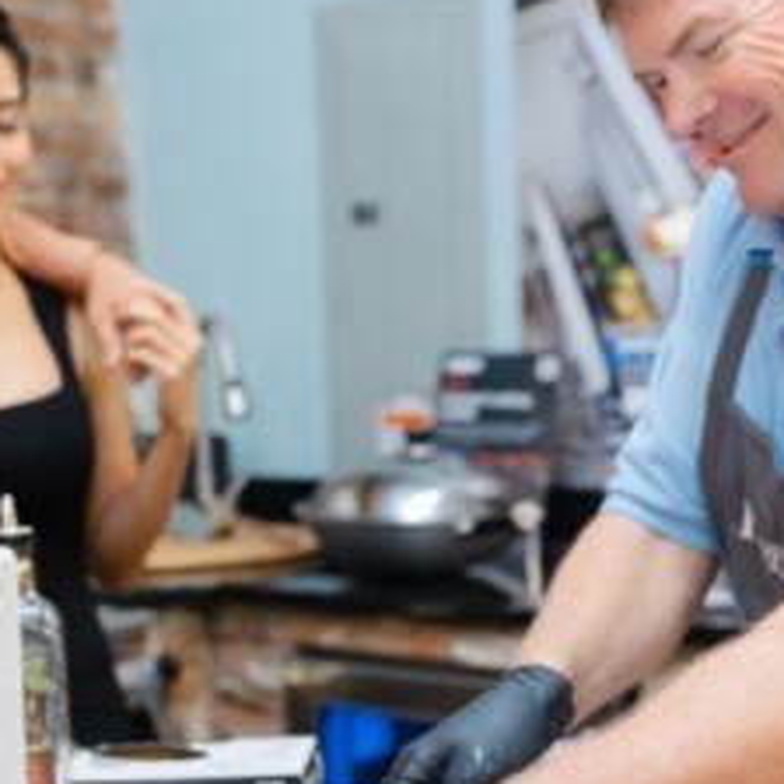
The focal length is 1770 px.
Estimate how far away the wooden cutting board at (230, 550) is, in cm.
335.2
